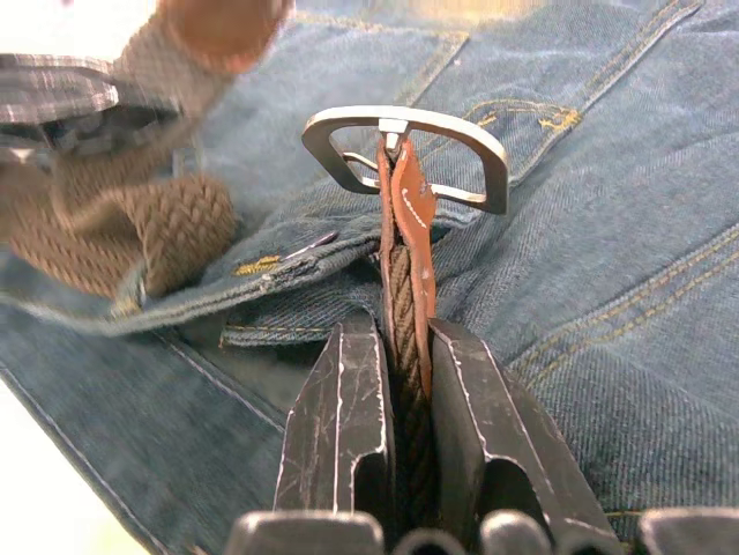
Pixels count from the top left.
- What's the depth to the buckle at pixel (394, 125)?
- The buckle at pixel (394, 125) has a depth from the camera of 9.0 cm.
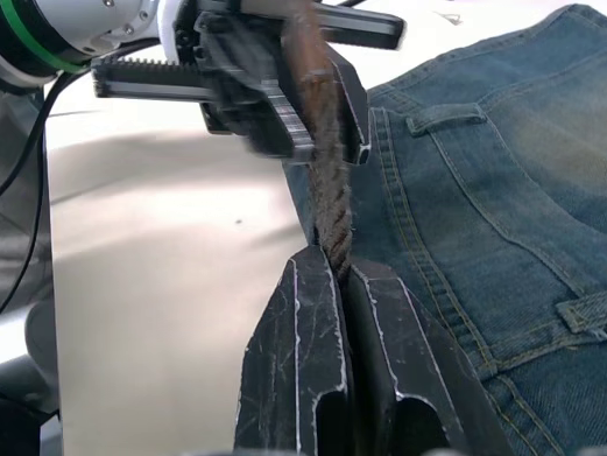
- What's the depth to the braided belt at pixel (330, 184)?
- The braided belt at pixel (330, 184) has a depth from the camera of 9.3 cm.
